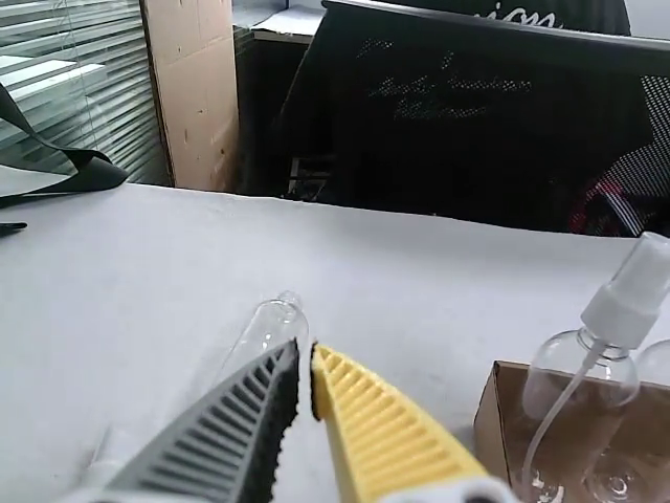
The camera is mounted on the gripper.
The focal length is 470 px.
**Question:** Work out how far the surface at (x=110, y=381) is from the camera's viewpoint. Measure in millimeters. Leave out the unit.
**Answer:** 287

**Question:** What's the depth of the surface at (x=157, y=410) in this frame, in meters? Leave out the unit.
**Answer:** 0.272

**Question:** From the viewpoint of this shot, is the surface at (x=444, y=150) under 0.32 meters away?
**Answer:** No.

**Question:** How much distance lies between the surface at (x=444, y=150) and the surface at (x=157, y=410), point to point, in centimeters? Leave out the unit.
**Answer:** 41.8

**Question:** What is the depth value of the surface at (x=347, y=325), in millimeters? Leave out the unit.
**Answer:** 341

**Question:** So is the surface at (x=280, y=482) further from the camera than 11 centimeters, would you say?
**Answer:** Yes.

